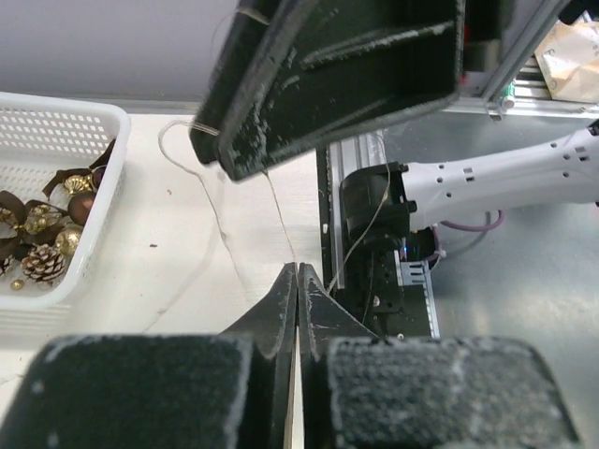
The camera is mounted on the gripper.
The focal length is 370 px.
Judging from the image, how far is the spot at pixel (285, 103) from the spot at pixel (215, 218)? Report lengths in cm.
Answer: 43.0 centimeters
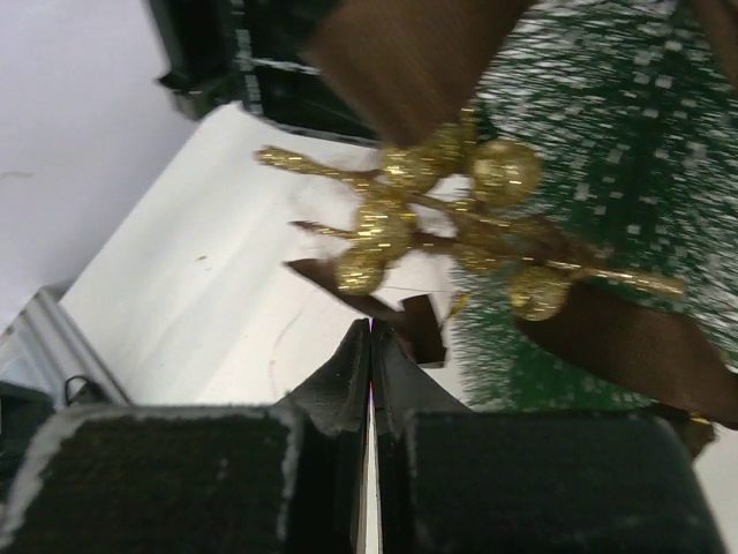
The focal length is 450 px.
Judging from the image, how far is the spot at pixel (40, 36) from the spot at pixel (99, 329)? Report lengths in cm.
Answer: 34.9 centimeters
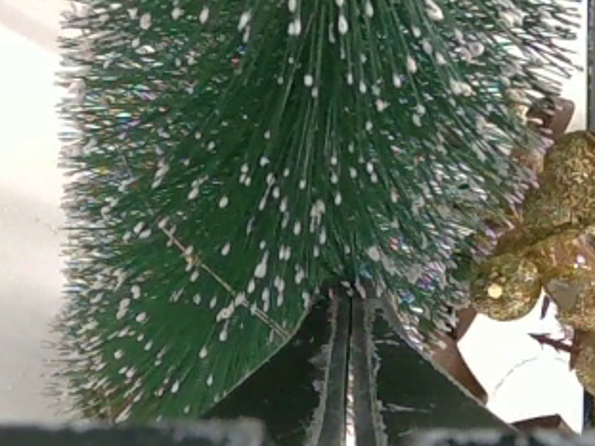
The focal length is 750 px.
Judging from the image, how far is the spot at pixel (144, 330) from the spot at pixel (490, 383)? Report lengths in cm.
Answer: 33.0 centimeters
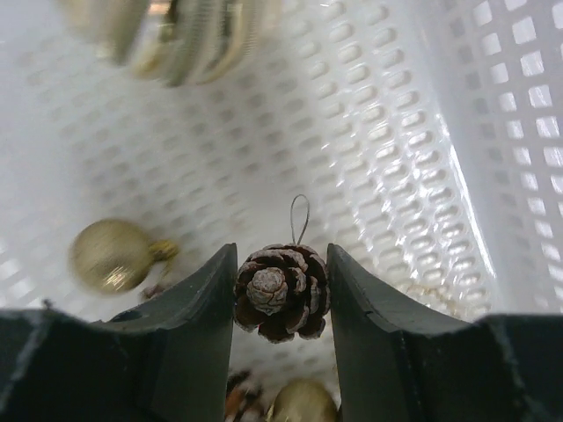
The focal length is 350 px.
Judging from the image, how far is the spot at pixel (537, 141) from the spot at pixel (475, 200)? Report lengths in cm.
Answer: 4.1 centimeters
